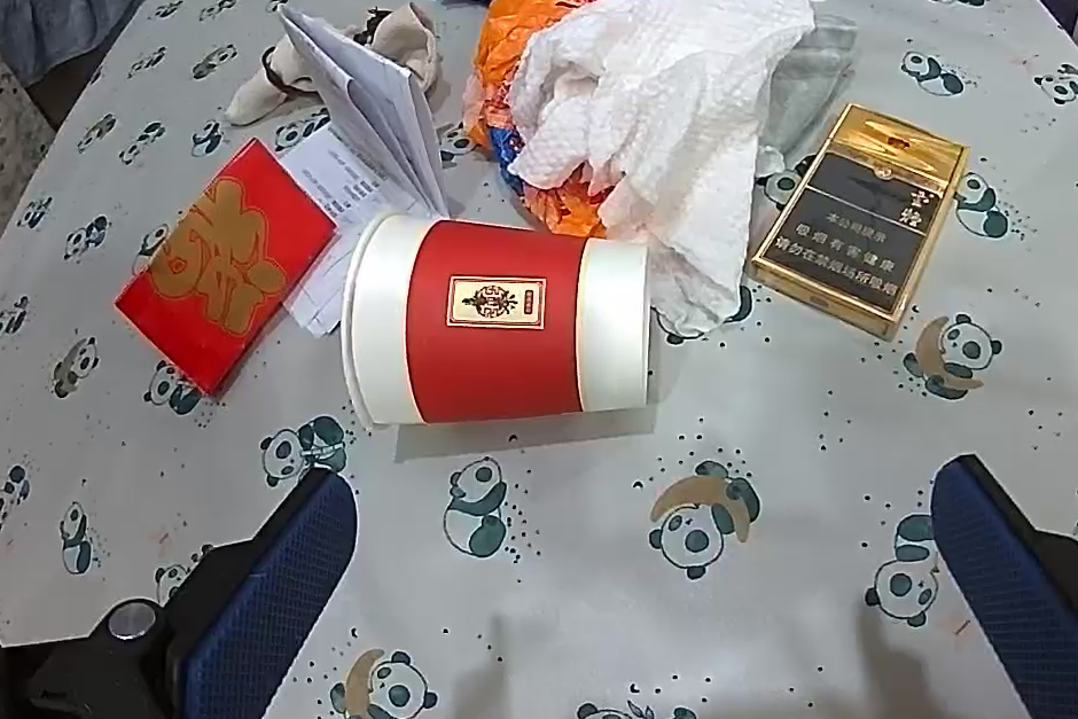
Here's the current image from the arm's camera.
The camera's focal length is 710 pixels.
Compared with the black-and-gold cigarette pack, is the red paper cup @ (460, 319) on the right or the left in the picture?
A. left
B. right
A
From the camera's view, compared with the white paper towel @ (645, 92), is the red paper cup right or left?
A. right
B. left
B
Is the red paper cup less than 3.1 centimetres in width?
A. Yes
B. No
B
